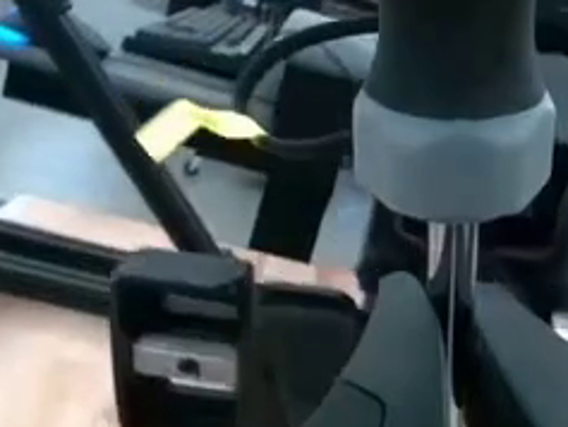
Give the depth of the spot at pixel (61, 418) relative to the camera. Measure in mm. Approx. 440 mm.
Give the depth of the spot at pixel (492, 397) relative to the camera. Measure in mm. Approx. 80 mm.
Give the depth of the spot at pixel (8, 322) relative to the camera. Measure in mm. Approx. 517 mm.
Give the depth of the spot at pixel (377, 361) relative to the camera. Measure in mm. Approx. 79 mm.
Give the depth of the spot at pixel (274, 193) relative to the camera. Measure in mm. Approx. 892 mm.
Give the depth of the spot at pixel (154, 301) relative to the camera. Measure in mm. Approx. 198 mm.
